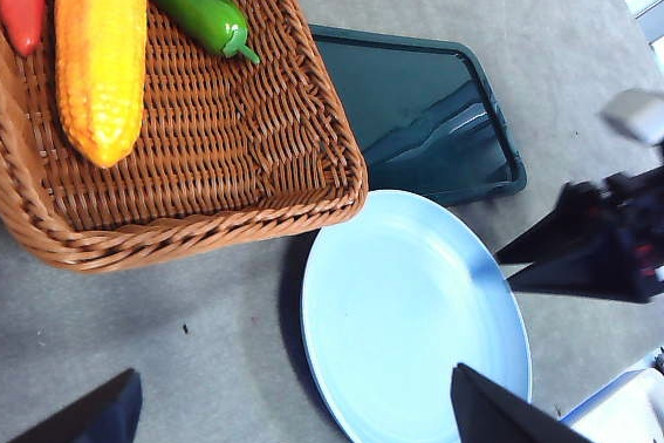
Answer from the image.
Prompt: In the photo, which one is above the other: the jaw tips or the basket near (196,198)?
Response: the basket near (196,198)

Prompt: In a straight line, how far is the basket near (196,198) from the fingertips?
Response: 8.2 in

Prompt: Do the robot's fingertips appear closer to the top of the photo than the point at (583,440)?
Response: yes

